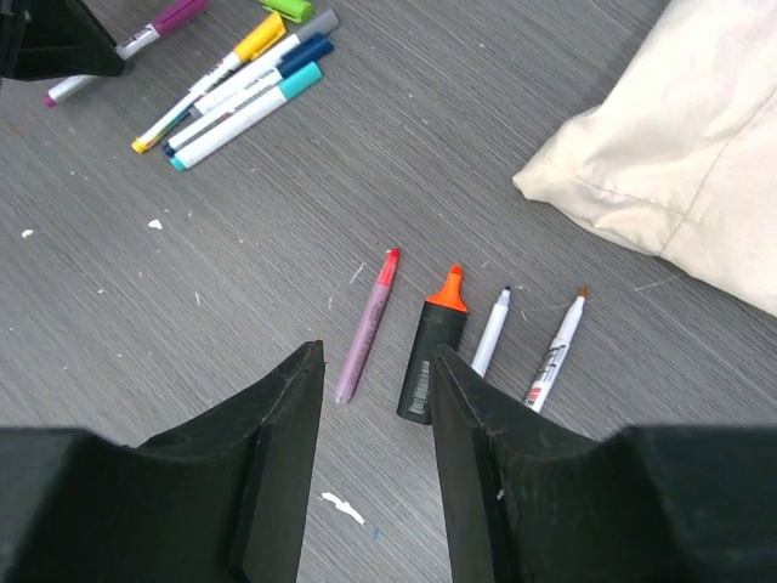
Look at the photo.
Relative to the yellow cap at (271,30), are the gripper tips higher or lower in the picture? lower
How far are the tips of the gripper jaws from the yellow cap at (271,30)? around 285 millimetres
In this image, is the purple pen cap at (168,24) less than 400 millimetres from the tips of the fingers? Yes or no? yes
